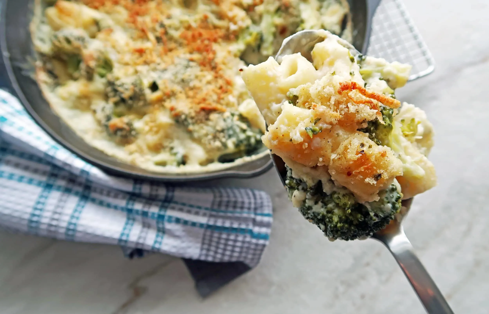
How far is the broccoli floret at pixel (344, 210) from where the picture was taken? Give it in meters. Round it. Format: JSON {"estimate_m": 0.20}
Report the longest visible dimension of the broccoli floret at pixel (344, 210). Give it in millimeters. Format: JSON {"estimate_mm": 41}
